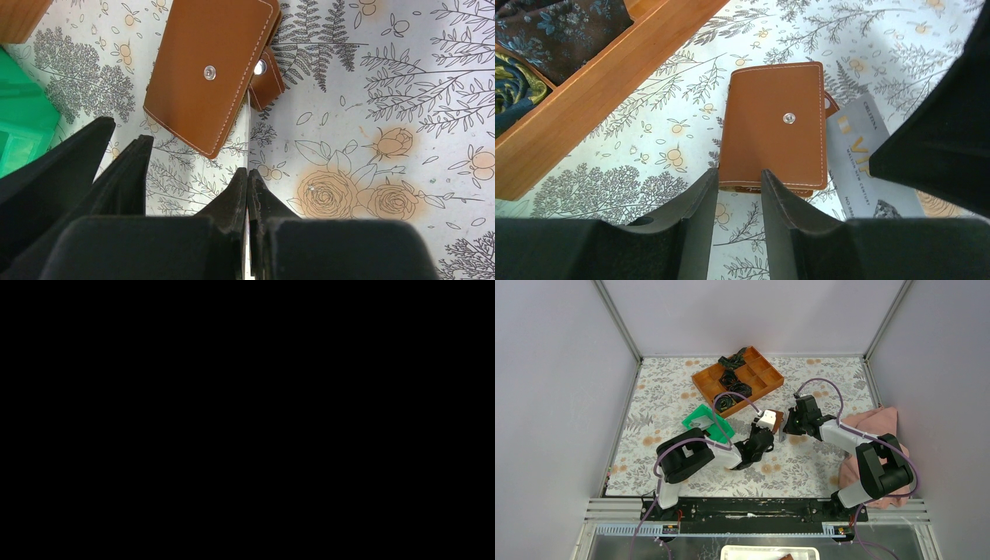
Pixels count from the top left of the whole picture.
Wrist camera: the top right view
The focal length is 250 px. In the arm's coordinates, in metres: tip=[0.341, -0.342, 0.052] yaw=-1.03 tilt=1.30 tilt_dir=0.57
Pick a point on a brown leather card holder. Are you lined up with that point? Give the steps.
Brown leather card holder: at (773, 128)
Spot straight below the gripper: (743, 185)
Offset right in the picture ≈ 0.022 m
Offset up in the picture ≈ 0.038 m
Picture right, in the arm's axes = (cos(yaw), sin(yaw)) = (cos(-1.03), sin(-1.03)) = (0.515, -0.857)
Picture up, in the arm's axes = (-sin(yaw), cos(yaw)) = (0.857, 0.515)
Move = offset right * picture right + offset up * picture up = 0.022 * (0.515, -0.857) + 0.038 * (0.857, 0.515) = (0.044, 0.001) m
Target = tip + move = (0.341, -0.342) + (0.044, 0.001) = (0.385, -0.341) m
Length of the move = sqrt(0.044^2 + 0.001^2) = 0.044 m
Lined up (within 0.02 m)? 0.044 >= 0.02, so no
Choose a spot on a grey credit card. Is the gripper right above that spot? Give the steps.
Grey credit card: at (860, 157)
Spot straight below the gripper: (743, 185)
Offset right in the picture ≈ 0.076 m
Offset up in the picture ≈ 0.014 m
Picture right, in the arm's axes = (cos(yaw), sin(yaw)) = (cos(-1.03), sin(-1.03)) = (0.515, -0.857)
Picture up, in the arm's axes = (-sin(yaw), cos(yaw)) = (0.857, 0.515)
Move = offset right * picture right + offset up * picture up = 0.076 * (0.515, -0.857) + 0.014 * (0.857, 0.515) = (0.051, -0.058) m
Target = tip + move = (0.341, -0.342) + (0.051, -0.058) = (0.392, -0.400) m
Length of the move = sqrt(0.051^2 + (-0.058)^2) = 0.077 m
Lined up (within 0.02 m)? 0.077 >= 0.02, so no
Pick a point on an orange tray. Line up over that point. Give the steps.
Orange tray: at (612, 76)
Spot straight below the gripper: (743, 185)
Offset right in the picture ≈ -0.111 m
Offset up in the picture ≈ 0.092 m
Picture right, in the arm's axes = (cos(yaw), sin(yaw)) = (cos(-1.03), sin(-1.03)) = (0.515, -0.857)
Picture up, in the arm's axes = (-sin(yaw), cos(yaw)) = (0.857, 0.515)
Move = offset right * picture right + offset up * picture up = -0.111 * (0.515, -0.857) + 0.092 * (0.857, 0.515) = (0.022, 0.143) m
Target = tip + move = (0.341, -0.342) + (0.022, 0.143) = (0.363, -0.199) m
Length of the move = sqrt(0.022^2 + 0.143^2) = 0.145 m
Lined up before the move (within 0.02 m)? 0.145 >= 0.02, so no
